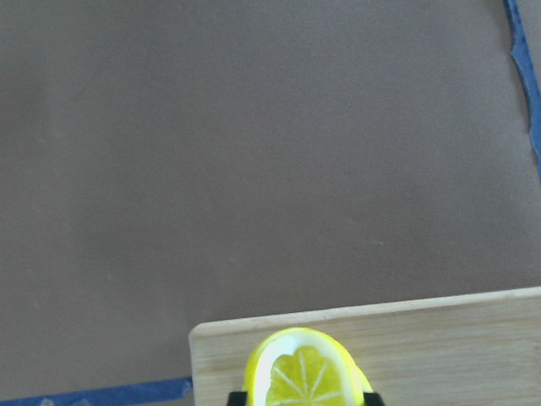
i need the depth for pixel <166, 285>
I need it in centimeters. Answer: 20.5 centimeters.
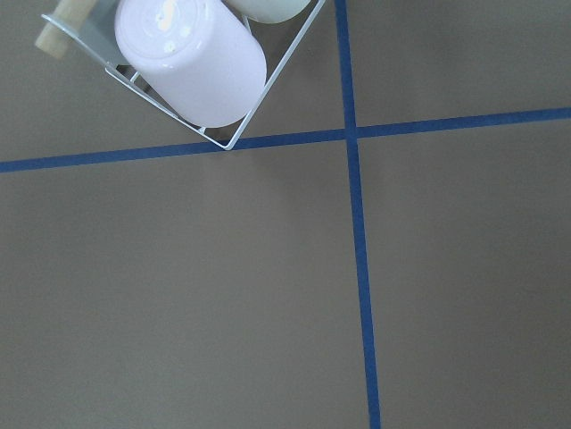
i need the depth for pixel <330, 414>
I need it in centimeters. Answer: 37.3 centimeters.
